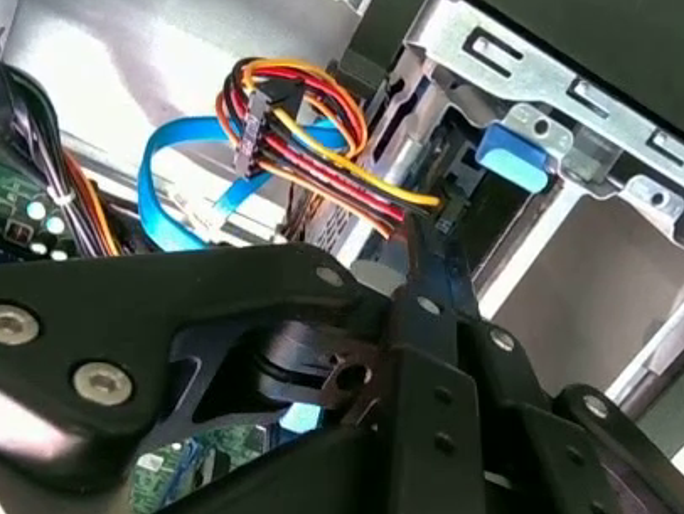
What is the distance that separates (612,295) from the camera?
222 millimetres

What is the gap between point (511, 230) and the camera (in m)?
0.17

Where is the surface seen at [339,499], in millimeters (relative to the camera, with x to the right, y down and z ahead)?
(0, 29, 79)

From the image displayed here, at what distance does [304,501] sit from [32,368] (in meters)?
0.03

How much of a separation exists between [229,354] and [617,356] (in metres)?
0.14

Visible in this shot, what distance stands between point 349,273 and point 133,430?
0.186ft

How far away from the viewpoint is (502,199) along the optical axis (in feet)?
0.54

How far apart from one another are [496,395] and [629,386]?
81mm

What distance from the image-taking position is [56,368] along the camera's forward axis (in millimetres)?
73

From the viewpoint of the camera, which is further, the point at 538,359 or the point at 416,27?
the point at 538,359

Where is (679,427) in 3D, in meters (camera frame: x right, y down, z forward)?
(0.090, 0.045, 0.170)

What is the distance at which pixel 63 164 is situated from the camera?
23.9 cm

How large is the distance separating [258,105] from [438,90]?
47 mm

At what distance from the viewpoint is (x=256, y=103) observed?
0.506 feet

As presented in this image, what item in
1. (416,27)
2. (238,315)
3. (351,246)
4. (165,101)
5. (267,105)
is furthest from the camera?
(165,101)

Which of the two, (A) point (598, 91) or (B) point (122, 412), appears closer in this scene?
(B) point (122, 412)

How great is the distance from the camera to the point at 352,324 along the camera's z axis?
4.55 inches

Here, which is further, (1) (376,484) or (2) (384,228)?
(2) (384,228)

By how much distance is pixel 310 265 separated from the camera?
0.381 feet

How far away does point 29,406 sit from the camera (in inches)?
2.66

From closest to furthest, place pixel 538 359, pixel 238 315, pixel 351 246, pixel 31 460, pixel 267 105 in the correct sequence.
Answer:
pixel 31 460 → pixel 238 315 → pixel 267 105 → pixel 351 246 → pixel 538 359

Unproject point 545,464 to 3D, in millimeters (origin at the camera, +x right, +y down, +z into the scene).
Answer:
(28, 29, 89)

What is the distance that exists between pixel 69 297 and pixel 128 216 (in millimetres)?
188
